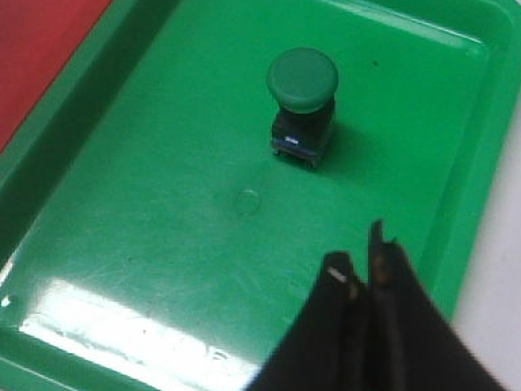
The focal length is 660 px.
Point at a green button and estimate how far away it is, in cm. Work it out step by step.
Location: (301, 75)
Endpoints: (279, 102), (326, 56)
Apparent size = sqrt((326 - 279)^2 + (102 - 56)^2) = 66 px
Actual size: about 3.6 cm
Depth = focal length * actual size / apparent size = 660 * 3.6 / 66 = 36.0 cm
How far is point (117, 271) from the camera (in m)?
0.366
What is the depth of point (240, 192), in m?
0.395
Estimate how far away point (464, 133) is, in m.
0.423
